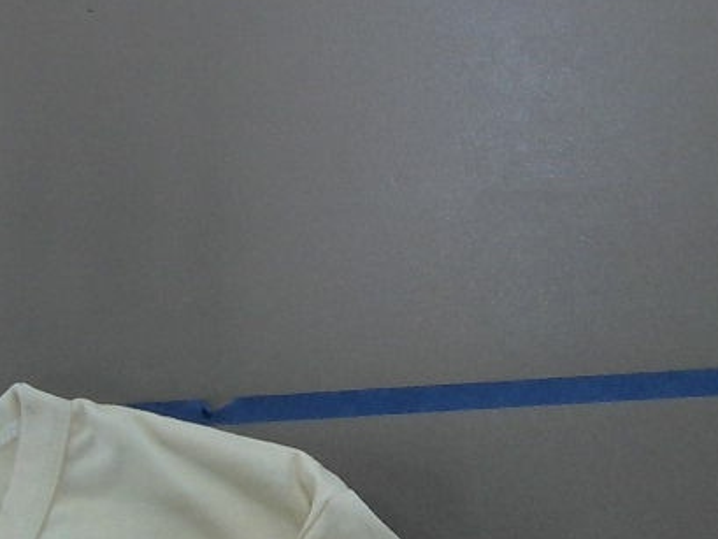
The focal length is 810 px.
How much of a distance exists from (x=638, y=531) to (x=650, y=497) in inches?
0.49

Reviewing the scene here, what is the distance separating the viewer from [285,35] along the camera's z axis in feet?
1.17

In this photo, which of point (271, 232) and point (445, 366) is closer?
point (445, 366)

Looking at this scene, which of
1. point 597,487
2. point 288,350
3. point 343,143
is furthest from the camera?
point 343,143

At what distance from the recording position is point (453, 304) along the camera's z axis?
0.31 metres

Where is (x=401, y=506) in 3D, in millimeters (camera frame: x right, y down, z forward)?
(15, 84, 286)

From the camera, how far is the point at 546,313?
308mm

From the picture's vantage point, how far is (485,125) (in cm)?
33.7

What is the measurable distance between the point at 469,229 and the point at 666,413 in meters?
0.10

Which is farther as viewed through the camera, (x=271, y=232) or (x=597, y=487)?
(x=271, y=232)

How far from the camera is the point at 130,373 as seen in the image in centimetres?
30.6

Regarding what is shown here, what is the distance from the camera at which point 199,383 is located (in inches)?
11.97

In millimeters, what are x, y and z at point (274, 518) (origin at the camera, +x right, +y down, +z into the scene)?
(-30, 88, 285)

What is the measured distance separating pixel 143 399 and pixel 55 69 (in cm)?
15.5

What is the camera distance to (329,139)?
0.34 metres

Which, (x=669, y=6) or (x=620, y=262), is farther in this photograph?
(x=669, y=6)

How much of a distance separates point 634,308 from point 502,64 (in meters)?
0.12

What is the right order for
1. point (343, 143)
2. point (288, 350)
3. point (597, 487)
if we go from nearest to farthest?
1. point (597, 487)
2. point (288, 350)
3. point (343, 143)

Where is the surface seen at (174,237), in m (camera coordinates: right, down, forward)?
(-0.074, -0.013, 0.325)

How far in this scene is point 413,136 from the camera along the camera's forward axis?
337mm

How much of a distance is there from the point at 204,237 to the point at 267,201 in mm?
29

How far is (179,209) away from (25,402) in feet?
0.31

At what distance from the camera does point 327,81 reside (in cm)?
34.8
